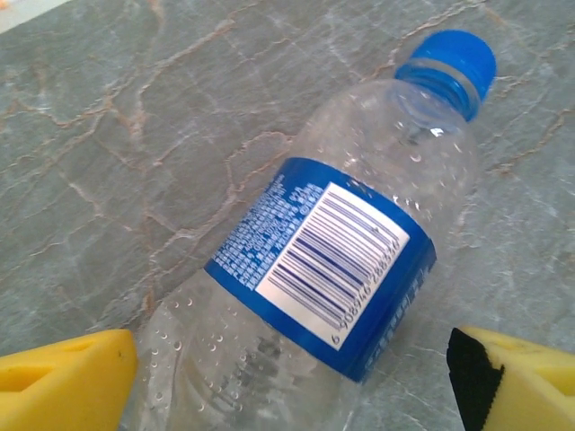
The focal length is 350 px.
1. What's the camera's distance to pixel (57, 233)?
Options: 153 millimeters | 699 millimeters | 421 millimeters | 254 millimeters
153 millimeters
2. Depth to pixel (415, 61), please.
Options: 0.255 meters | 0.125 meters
0.125 meters
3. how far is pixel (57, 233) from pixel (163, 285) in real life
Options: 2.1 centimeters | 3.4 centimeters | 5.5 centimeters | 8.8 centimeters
5.5 centimeters
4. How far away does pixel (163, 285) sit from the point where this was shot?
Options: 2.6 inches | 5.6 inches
5.6 inches
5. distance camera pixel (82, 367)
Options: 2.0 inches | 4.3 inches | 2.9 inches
2.9 inches
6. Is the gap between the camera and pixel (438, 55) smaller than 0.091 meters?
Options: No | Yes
No
